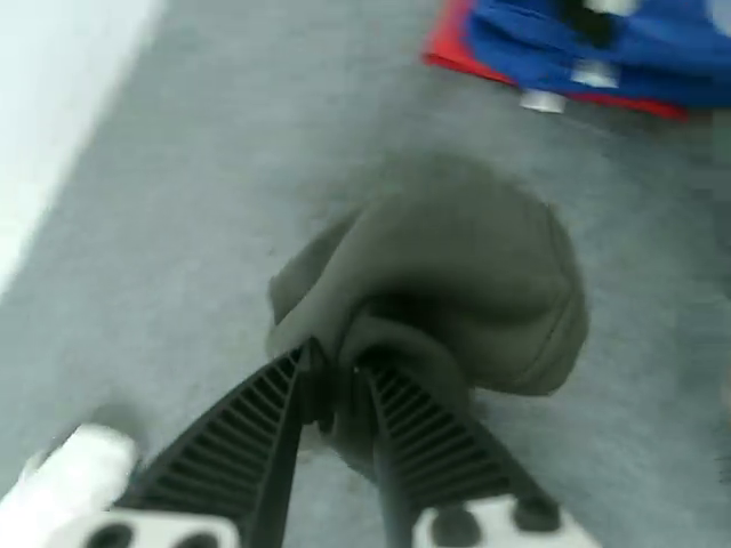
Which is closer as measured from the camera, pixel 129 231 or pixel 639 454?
pixel 639 454

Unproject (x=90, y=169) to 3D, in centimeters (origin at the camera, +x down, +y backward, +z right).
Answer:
(-8.9, -43.7, -23.1)

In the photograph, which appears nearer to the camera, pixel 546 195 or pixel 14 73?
pixel 546 195

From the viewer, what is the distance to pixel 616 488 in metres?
0.281

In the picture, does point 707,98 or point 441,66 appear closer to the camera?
point 707,98

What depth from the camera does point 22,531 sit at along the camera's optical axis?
31.2 cm

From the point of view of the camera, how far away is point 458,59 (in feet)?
1.091

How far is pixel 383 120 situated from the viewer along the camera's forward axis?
365 mm

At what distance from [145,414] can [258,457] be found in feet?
1.068

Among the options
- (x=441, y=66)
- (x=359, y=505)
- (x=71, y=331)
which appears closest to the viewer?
(x=359, y=505)

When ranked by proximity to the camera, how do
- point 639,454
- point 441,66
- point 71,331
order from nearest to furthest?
point 639,454 < point 441,66 < point 71,331

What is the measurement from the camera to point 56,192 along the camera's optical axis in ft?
1.457

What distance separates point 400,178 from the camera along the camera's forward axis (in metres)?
0.353

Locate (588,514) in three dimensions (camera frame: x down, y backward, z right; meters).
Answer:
(0.131, -0.283, 0.122)

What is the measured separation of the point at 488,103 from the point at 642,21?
97 millimetres

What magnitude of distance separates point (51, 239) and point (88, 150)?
8.2 centimetres

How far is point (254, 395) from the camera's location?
10.9cm

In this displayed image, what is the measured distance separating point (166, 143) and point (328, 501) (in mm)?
300

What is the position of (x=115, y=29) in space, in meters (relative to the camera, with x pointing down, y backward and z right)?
(-0.206, -0.433, -0.208)

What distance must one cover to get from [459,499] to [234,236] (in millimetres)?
328

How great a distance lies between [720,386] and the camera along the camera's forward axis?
0.276m

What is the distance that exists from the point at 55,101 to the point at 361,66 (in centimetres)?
24.9

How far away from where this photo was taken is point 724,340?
0.278 m
